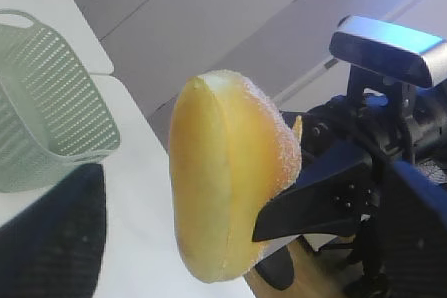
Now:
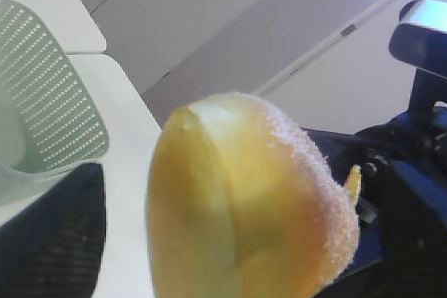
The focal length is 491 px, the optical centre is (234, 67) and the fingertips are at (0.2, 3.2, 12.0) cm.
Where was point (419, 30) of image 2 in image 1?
[348, 36]
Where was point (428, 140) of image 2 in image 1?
[354, 111]
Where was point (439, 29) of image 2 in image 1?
[359, 35]
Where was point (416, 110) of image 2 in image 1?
[351, 95]
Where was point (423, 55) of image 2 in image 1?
[352, 54]
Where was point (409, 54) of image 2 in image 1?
[343, 53]
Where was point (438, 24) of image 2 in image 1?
[359, 32]
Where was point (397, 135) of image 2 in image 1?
[334, 108]
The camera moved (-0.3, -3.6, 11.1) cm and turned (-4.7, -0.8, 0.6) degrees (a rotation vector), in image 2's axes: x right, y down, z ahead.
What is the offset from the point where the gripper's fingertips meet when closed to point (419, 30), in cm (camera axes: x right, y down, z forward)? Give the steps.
Match in image 1: (348, 36)
Lens distortion: small
Corrected for the turn = (348, 36) rotated by (4.7, 0.8, -0.6) degrees = (356, -6)
Parallax in x = 356 - 419 = -63 px
Pixels from centre = 356 - 234 = 122 px
Depth = (focal length × move right - pixels from centre × move ahead) / parallax = (491 × (-0.3) - 122 × 11.1) / (-63) = (-147.3 - 1354.2) / (-63) = -1501.5 / (-63) = 23.8 cm
Right of the camera = (x - centre x) × depth / focal length = (419 - 234) × 23.8 / 491 = 9.0 cm
Down from the camera = (y - centre y) × depth / focal length = (30 - 67) × 23.8 / 491 = -1.8 cm
From the fingertips = (right, down, depth) - fingertips = (9.0, -1.8, 23.8) - (0.2, 3.2, 12.0) = (8.8, -5.0, 11.8) cm
Between the fingers? no
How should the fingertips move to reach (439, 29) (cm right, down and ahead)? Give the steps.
Match in image 1: (359, 35)
Lens distortion: small
Corrected for the turn = (359, 35) rotated by (4.7, 0.8, -0.6) degrees = (367, -7)
Parallax in x = 367 - 439 = -72 px
Pixels from centre = 367 - 234 = 133 px
Depth = (focal length × move right - pixels from centre × move ahead) / parallax = (491 × (-0.3) - 133 × 11.1) / (-72) = (-147.3 - 1476.3) / (-72) = -1623.6 / (-72) = 22.5 cm
Right of the camera = (x - centre x) × depth / focal length = (439 - 234) × 22.5 / 491 = 9.4 cm
Down from the camera = (y - centre y) × depth / focal length = (29 - 67) × 22.5 / 491 = -1.7 cm
From the fingertips = (right, down, depth) - fingertips = (9.4, -1.7, 22.5) - (0.2, 3.2, 12.0) = (9.2, -4.9, 10.5) cm
Between the fingers? no
